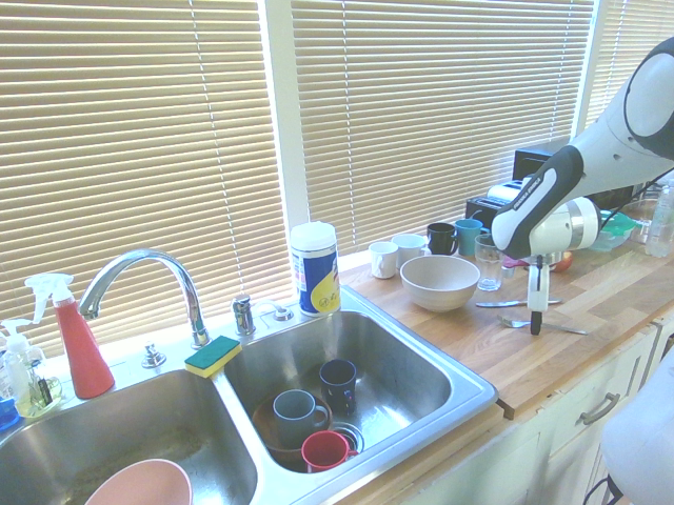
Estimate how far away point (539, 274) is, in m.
0.777
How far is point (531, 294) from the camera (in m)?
0.797
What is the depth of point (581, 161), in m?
0.551
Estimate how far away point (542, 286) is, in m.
0.785
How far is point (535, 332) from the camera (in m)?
0.894
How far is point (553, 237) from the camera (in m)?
0.700
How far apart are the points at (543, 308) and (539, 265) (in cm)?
8.4
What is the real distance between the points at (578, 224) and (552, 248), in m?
0.056
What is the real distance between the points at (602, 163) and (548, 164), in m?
0.076
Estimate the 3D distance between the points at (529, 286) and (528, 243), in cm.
13.4
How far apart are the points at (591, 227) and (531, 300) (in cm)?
17.7
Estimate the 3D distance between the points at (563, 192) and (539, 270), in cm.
24.0
